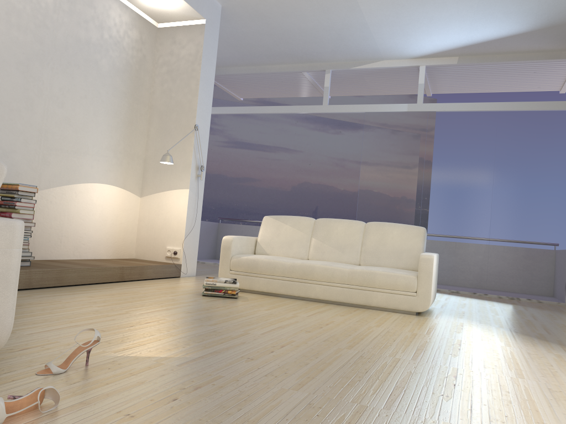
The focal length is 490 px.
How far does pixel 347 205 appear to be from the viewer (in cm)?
1378

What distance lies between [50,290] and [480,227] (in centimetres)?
579

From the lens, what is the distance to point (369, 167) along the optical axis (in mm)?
7884

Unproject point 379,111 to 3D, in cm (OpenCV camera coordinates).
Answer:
(155, -161, 788)

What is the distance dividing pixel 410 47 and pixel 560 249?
11.8 feet

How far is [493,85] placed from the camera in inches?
330

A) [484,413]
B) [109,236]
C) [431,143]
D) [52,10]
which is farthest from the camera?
[431,143]

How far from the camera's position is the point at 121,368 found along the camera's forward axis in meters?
2.04

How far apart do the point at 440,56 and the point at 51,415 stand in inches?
293

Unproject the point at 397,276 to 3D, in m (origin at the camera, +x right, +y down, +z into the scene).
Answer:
(1.05, 0.60, 4.49)

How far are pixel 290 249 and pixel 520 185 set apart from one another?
379 cm

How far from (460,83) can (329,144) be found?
5.52 metres

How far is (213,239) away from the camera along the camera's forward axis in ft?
32.3

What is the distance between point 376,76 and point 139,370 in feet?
24.3

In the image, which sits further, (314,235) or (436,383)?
(314,235)

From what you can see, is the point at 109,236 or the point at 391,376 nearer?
the point at 391,376

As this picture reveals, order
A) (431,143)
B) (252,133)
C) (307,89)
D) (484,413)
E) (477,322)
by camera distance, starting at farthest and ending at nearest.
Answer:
(252,133)
(307,89)
(431,143)
(477,322)
(484,413)

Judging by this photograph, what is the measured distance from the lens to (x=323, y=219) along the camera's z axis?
5.52 metres

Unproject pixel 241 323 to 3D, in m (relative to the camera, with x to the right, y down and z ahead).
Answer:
(-0.28, 0.75, 3.28)

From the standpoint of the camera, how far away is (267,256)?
16.9 feet

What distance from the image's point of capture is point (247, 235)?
32.1 ft

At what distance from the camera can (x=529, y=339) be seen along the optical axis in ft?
12.0

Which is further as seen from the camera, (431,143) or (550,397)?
(431,143)
